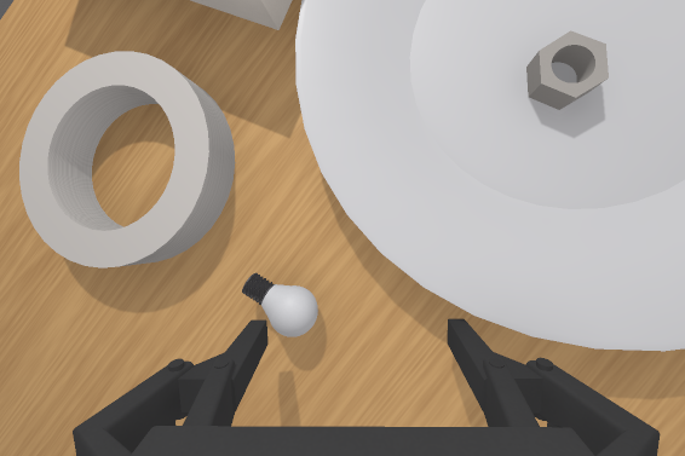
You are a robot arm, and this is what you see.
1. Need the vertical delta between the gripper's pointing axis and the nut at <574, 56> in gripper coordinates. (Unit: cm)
up 12.0
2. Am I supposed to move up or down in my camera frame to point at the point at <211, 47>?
up
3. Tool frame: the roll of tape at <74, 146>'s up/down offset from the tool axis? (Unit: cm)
up 8.2
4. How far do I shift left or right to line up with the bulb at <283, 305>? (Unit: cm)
left 3.3
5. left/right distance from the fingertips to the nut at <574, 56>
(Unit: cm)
right 9.6
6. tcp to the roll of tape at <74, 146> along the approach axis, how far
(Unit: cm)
5.0
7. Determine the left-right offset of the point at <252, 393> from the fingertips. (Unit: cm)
left 5.4
